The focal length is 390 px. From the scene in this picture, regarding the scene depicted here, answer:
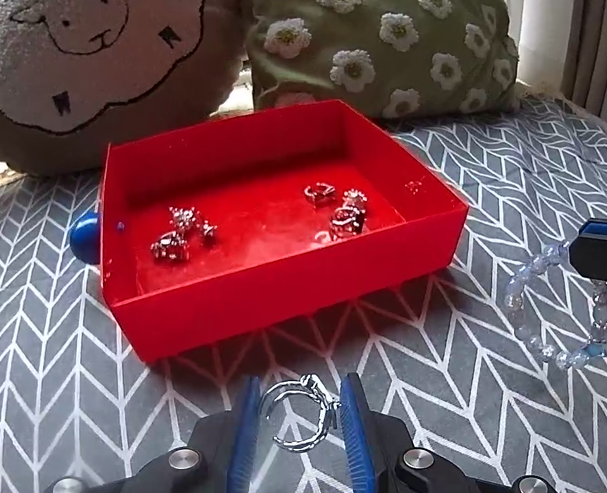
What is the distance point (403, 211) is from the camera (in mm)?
284

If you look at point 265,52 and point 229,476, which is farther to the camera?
point 265,52

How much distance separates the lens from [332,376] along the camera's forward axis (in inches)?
7.53

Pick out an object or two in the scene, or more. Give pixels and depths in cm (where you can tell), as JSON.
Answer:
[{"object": "silver ring", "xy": [303, 414]}, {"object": "red tray", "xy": [294, 304], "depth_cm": 20.8}, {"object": "blue knob", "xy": [84, 240], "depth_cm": 21.7}, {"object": "green flower pillow", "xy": [369, 2], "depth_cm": 34.9}, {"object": "sheep pillow", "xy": [86, 21], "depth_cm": 27.8}, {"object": "clear blue bead bracelet", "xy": [555, 312]}]

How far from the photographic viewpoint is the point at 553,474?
140 millimetres

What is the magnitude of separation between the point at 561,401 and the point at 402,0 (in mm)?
404

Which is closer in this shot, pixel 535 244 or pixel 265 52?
pixel 535 244

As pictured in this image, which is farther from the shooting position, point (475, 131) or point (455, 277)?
point (475, 131)

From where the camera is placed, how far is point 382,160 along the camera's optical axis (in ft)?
0.96

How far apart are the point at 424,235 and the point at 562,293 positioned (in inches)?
4.87

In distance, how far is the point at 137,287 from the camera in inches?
9.32

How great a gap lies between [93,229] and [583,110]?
30.44 inches

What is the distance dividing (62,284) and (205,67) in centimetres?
26.0

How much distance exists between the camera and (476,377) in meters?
0.19

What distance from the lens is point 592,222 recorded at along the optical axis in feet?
0.43

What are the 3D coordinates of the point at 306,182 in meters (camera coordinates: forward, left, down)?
(0.324, -0.003, -0.054)

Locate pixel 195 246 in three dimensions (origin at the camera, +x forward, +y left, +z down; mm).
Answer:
(267, 76, -1)

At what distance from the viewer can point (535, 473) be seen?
0.14 m
